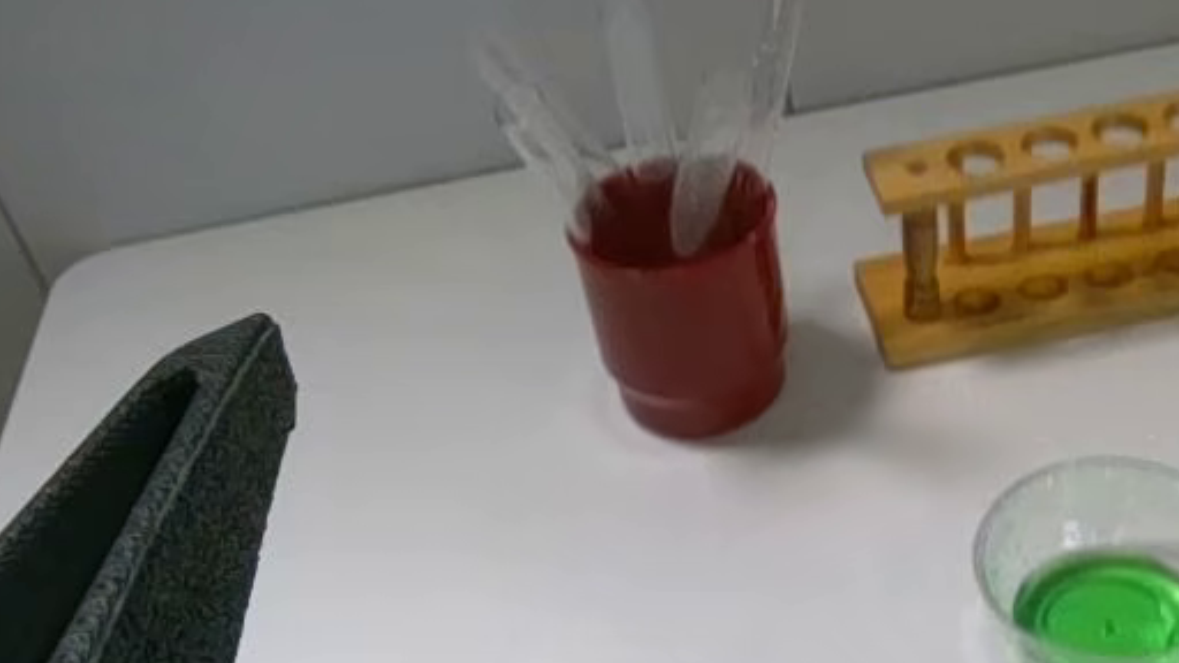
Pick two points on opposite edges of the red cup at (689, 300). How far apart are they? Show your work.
Physical size ~ 7.6 cm
Edges: (589, 310), (782, 292)
Apparent size = sqrt((782 - 589)**2 + (310 - 292)**2) = 194 px
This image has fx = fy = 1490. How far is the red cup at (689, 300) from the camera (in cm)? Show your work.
Distance from the camera = focal length * physical size / apparent size = 1490 * 7.6 / 194 = 58.4 cm
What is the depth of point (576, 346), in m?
0.651
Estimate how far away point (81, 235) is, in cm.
78.3
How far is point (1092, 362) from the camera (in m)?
0.597
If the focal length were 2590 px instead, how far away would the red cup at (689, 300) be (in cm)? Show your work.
Distance from the camera = focal length * physical size / apparent size = 2590 * 7.6 / 194 = 101.5 cm
